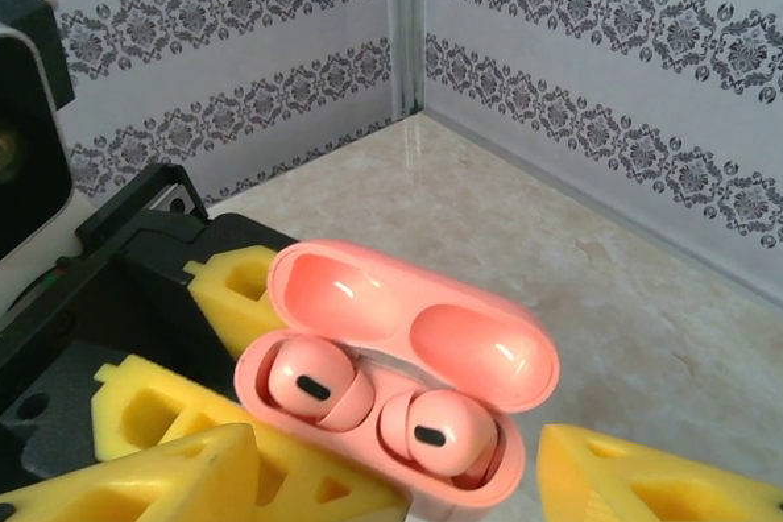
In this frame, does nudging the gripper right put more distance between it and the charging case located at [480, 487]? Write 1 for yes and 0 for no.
0
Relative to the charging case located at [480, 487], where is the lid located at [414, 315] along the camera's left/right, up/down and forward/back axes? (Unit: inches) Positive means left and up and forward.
(+0.5, +1.3, +0.2)
